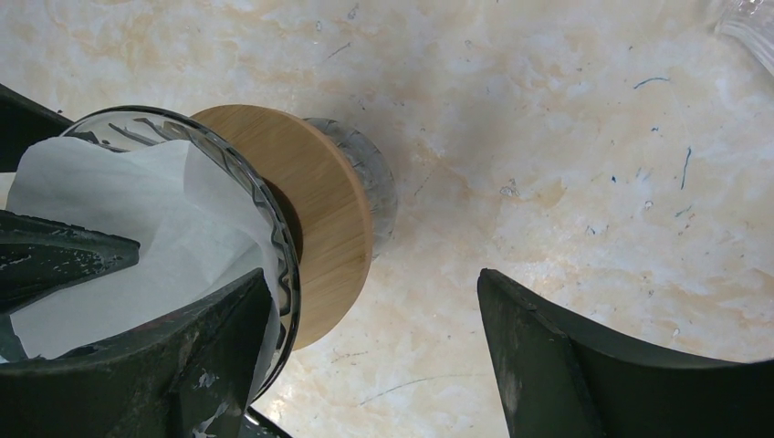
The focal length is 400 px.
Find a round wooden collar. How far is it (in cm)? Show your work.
Pixel: (297, 159)
Opposite edges: (256, 105), (347, 311)
Size in pixels = √((347 − 256)² + (311 − 105)²) = 225 px
Actual size ≈ 9.9 cm
Distance from the camera = focal length × actual size / size in pixels = 400 × 9.9 / 225 = 17.6 cm
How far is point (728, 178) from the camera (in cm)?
22.8
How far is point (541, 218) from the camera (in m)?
0.255
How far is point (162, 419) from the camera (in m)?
0.075
